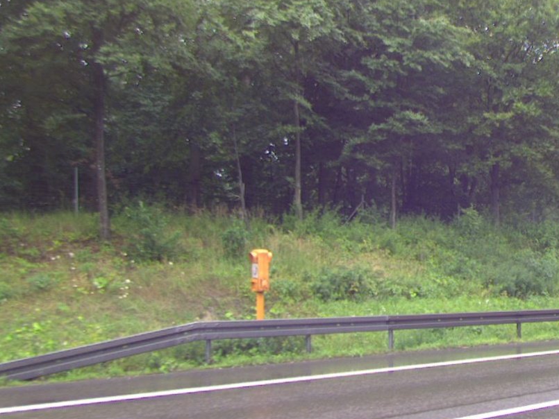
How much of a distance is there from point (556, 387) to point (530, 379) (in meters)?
0.90

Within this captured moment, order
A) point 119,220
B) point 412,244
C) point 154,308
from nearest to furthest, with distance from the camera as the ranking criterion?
point 154,308 → point 119,220 → point 412,244

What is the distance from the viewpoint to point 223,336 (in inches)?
480

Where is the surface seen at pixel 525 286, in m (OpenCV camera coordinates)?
(7.51, 2.25, 20.16)

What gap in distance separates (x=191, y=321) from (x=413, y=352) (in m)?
4.60

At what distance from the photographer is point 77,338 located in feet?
41.4

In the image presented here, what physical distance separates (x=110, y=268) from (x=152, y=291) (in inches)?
52.9

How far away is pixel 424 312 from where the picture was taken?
14.3 meters

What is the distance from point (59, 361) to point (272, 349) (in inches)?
145

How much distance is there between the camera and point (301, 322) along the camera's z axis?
13008 millimetres

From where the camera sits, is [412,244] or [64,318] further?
[412,244]

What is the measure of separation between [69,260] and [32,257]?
28.9 inches

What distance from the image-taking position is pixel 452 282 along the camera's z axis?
744 inches

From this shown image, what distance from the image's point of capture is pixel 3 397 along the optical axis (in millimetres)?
10192

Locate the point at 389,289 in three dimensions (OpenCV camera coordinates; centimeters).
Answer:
(284, 199, 1761)

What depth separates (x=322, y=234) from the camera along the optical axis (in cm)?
2106

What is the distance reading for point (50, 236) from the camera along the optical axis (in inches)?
687

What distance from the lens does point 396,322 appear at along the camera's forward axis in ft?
46.1

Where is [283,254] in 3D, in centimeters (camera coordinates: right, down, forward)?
(14, 117, 1874)

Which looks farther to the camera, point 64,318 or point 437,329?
point 437,329

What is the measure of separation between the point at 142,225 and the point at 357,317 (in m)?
6.36

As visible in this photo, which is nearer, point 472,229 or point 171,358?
point 171,358

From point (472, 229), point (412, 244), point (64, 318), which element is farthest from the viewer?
point (472, 229)
